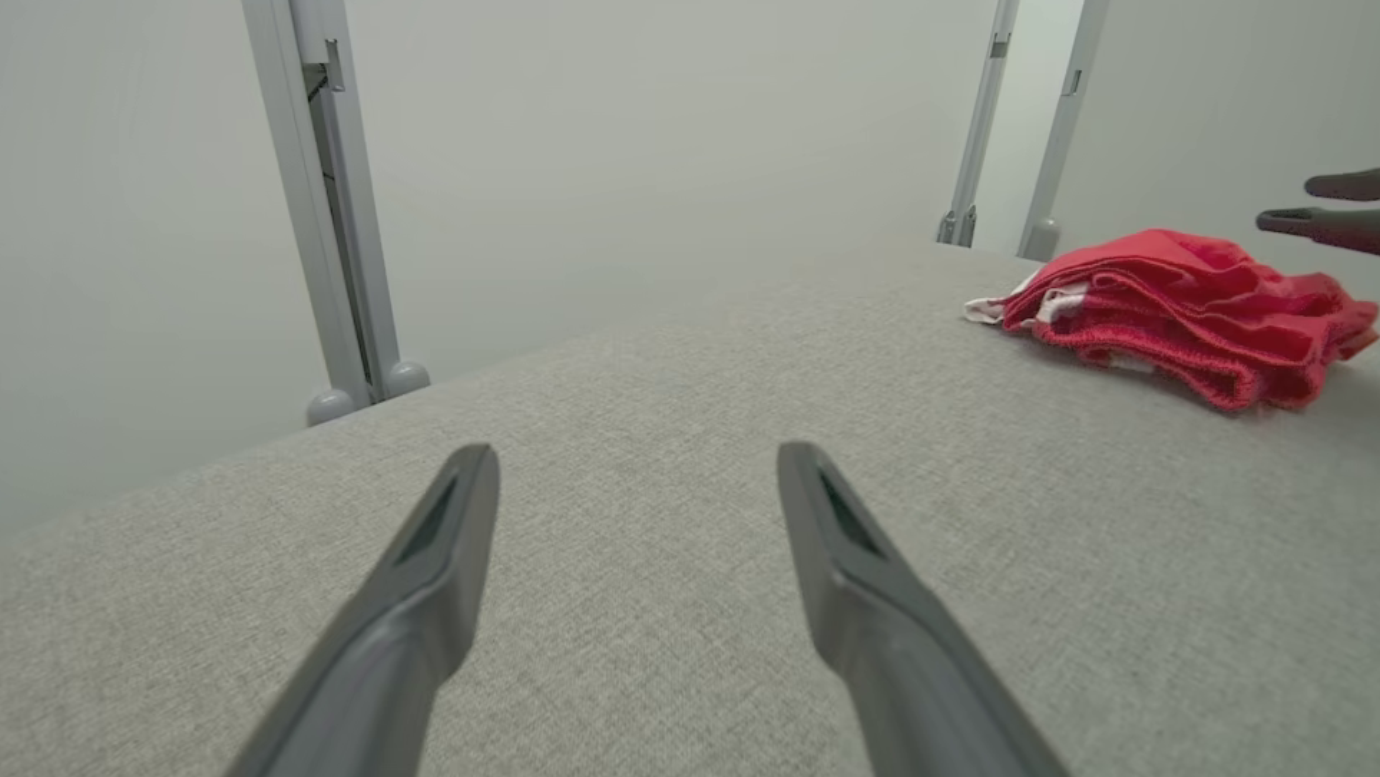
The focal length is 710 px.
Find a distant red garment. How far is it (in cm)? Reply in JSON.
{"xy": [1184, 310], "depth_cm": 31.0}
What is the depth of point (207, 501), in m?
0.256
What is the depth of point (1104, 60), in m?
0.951
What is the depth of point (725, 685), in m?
0.175
